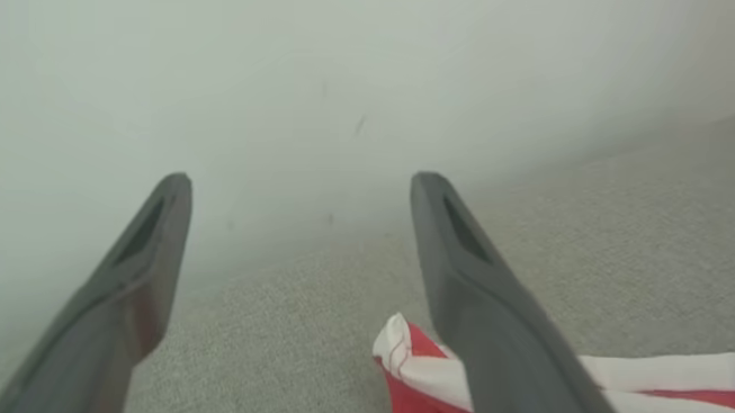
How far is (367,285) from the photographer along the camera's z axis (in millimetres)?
308

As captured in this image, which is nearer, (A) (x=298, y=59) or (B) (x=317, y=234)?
(A) (x=298, y=59)

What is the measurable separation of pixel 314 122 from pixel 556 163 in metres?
0.296

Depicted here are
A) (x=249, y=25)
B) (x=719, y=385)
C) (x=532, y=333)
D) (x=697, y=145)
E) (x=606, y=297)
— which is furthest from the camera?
(x=697, y=145)

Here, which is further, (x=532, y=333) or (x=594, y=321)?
(x=594, y=321)

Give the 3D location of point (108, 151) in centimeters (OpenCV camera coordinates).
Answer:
(-18.6, -3.9, 37.2)

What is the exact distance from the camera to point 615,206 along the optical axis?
1.263 feet

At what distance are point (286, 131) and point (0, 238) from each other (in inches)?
8.97

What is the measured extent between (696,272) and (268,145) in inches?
11.61

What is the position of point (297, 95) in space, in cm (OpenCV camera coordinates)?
(-5.5, -8.7, 42.4)

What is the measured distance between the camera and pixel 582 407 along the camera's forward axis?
2.69 inches

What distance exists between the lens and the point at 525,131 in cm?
56.6

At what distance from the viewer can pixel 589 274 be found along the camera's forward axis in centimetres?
32.4

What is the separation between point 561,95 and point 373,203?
22.0cm

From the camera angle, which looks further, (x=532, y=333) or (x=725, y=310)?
(x=725, y=310)

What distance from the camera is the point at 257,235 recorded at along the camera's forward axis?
0.471 meters

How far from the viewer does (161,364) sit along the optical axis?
256mm

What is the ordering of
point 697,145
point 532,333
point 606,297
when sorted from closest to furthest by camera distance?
point 532,333 < point 606,297 < point 697,145

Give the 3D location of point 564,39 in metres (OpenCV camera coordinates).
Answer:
(0.182, -0.156, 0.528)

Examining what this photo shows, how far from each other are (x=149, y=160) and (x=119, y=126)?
0.035 metres

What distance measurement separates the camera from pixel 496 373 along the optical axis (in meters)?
0.078

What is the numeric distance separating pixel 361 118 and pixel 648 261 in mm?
235

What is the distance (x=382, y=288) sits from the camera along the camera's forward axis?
30.7cm
